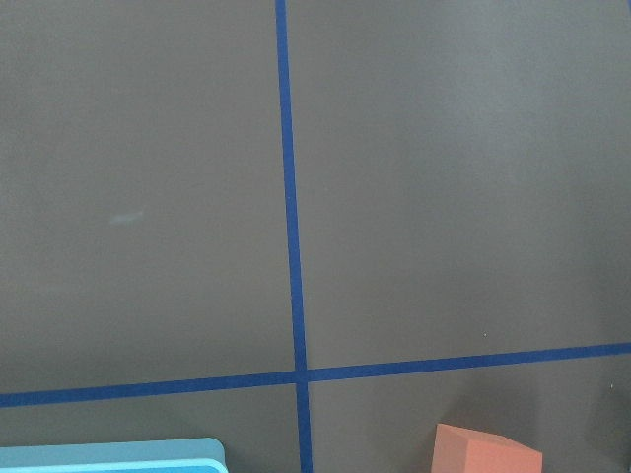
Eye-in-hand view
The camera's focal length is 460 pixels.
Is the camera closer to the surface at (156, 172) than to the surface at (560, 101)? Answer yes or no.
Yes.

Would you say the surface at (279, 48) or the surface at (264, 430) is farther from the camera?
surface at (279, 48)

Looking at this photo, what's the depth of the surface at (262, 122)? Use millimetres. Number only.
386

